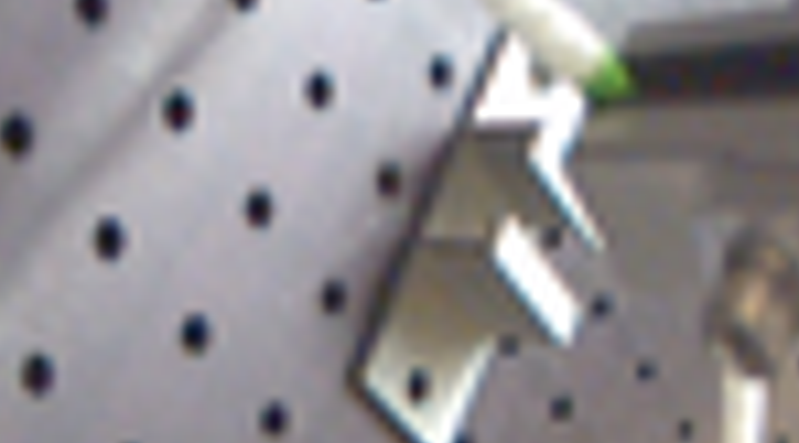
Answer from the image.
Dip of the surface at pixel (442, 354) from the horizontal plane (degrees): 2°
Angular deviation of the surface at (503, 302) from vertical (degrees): 4°
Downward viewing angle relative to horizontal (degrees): 52°
